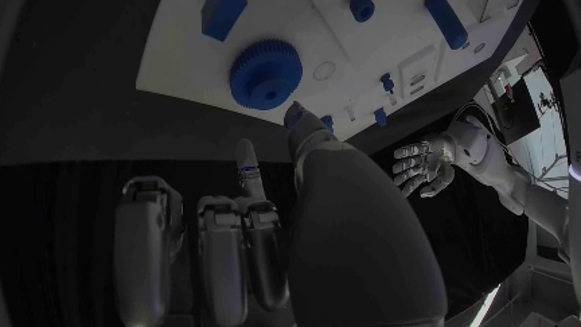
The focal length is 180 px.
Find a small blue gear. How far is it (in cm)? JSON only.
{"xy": [262, 77], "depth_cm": 12.3}
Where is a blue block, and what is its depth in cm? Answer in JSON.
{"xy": [226, 0], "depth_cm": 5.9}
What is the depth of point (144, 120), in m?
0.13
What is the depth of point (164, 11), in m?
0.07
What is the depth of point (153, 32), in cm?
7.4
